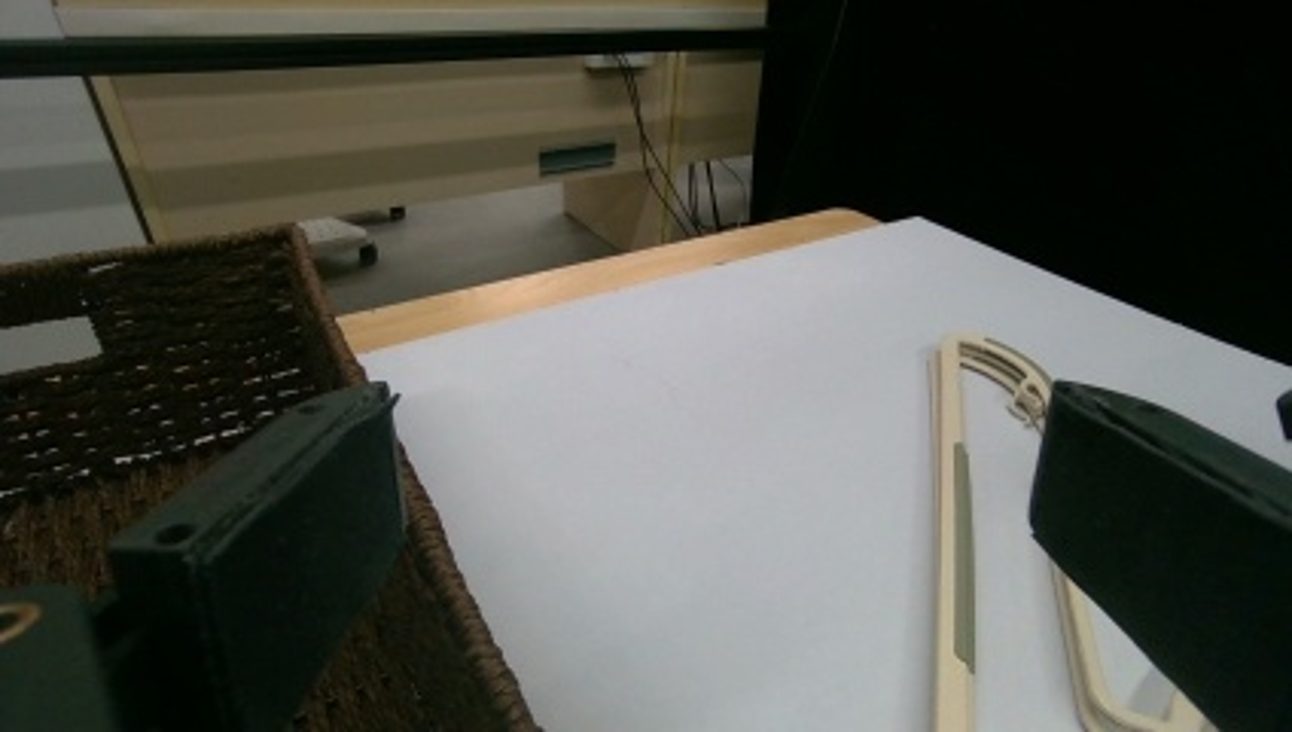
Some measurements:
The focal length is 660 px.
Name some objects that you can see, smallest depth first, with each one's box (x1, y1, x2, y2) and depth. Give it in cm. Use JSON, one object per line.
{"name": "brown wicker basket", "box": [0, 226, 536, 732], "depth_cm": 33.4}
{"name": "beige plastic hanger", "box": [929, 336, 1213, 732], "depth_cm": 44.9}

